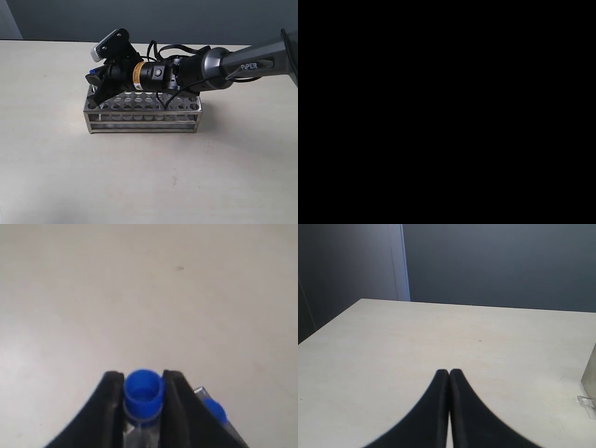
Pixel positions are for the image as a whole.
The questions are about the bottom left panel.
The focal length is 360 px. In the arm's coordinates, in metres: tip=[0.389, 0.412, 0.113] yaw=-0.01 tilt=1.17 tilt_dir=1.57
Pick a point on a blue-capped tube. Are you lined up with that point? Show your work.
Blue-capped tube: at (144, 393)
Going straight down, the gripper lands at: (143, 397)
Gap right in the image ≈ 0.000 m
Gap up in the image ≈ -0.007 m
Image right, in the arm's axes = (cos(yaw), sin(yaw)) = (cos(-0.01), sin(-0.01)) = (1.000, -0.010)
Image up, in the arm's axes = (-sin(yaw), cos(yaw)) = (0.010, 1.000)
Move = gap right × image right + gap up × image up = 0.000 × (1.000, -0.010) + (-0.007) × (0.010, 1.000) = (0.000, -0.007) m
Goal = tip + move = (0.389, 0.412) + (0.000, -0.007) = (0.389, 0.405) m
Length of the move = √(0.000² + (-0.007)²) = 0.007 m
Lined up (within 0.02 m)? 0.007 < 0.02, so yes
